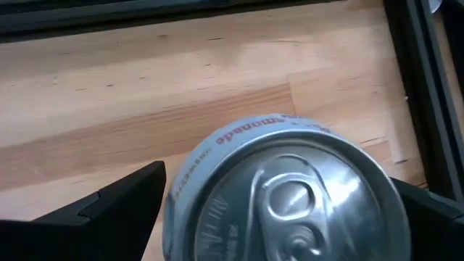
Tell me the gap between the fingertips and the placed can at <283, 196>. Approx. 0.054 meters
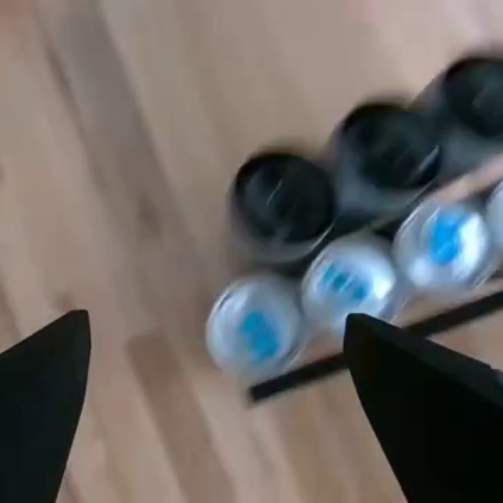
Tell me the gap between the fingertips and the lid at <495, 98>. Approx. 0.215 meters
